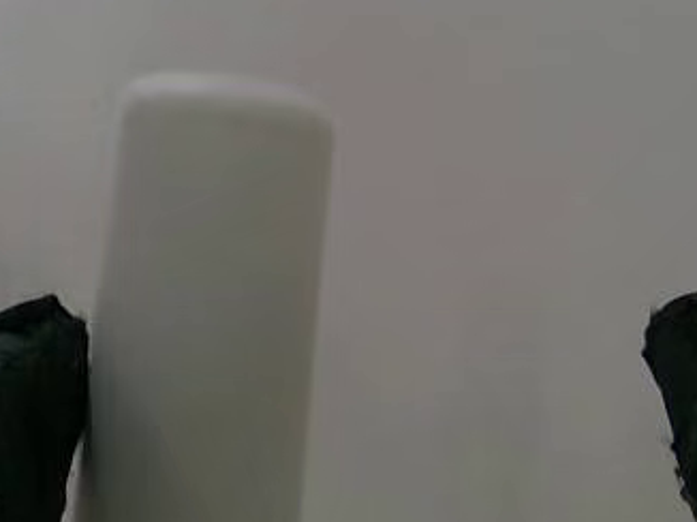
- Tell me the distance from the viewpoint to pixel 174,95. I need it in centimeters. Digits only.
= 9.1
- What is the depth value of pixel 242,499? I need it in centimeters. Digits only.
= 9.3
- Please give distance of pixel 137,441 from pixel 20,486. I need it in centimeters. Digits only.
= 1.6
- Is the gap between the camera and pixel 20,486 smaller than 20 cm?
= yes
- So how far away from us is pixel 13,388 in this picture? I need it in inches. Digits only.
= 3.1
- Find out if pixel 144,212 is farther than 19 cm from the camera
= no
